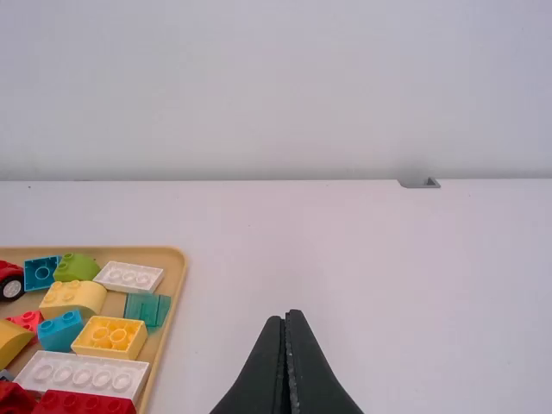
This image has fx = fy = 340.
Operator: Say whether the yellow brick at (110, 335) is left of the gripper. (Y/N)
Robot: Y.
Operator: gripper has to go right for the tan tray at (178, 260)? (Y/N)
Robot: N.
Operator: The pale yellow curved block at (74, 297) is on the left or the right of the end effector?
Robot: Confirmed: left.
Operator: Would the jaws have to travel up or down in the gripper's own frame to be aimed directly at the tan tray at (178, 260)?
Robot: Move down.
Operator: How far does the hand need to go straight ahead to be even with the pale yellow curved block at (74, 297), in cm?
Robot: Around 18 cm to go.
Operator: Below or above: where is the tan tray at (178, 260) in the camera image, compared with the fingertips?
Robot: The tan tray at (178, 260) appears above the fingertips in the camera image.
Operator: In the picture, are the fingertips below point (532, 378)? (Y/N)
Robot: N.
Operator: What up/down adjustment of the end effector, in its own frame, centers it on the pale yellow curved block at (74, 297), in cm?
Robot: It's 14 cm down.
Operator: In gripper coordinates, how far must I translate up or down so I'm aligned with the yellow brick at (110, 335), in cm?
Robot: It's 14 cm down.
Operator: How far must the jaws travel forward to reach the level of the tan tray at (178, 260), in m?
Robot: Around 0.26 m to go.
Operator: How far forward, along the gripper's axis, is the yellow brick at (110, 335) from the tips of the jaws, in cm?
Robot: About 13 cm.
